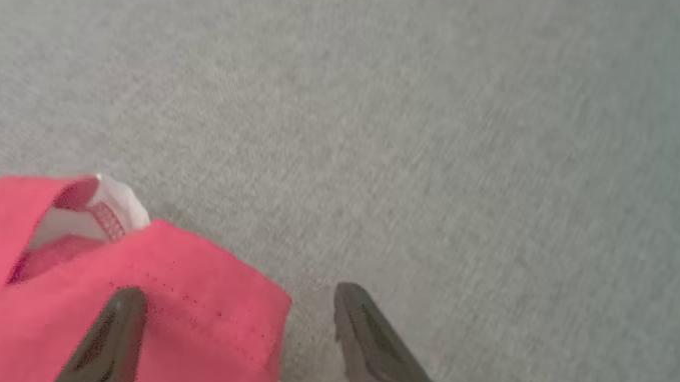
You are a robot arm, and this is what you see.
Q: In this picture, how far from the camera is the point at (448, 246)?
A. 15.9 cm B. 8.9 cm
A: A
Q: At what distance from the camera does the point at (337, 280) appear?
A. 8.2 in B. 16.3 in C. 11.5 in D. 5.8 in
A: D
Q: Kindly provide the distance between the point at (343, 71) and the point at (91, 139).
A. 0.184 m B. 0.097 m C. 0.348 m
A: B
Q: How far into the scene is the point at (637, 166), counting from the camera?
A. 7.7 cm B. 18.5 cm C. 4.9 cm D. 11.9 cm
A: B
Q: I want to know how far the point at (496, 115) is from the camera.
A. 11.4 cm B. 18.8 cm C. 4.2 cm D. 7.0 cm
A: B
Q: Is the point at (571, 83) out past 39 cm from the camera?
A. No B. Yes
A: A
